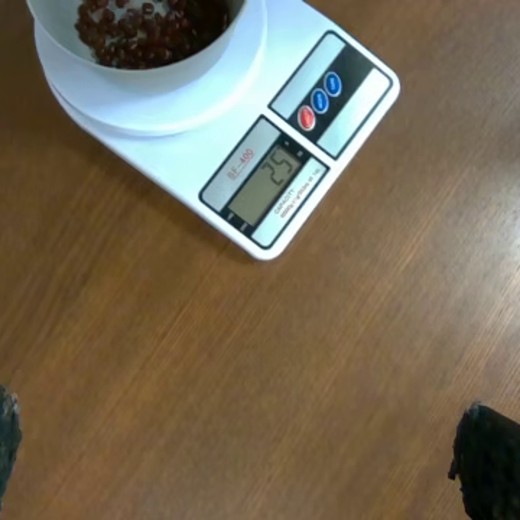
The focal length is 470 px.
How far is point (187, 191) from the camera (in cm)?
29.0
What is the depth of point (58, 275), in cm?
30.5
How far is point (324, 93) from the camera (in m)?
0.302
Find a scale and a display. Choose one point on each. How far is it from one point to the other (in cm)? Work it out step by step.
Scale: pixel (246, 139), depth ≈ 29.5 cm
Display: pixel (280, 165), depth ≈ 29.6 cm
Difference in the image plane ≈ 2.7 cm
Depth difference = 29.6 − 29.5 = 0.1 cm
Total distance = √(difference in the image plane² + depth difference²) = √(2.7² + 0.1²) = 2.7 cm
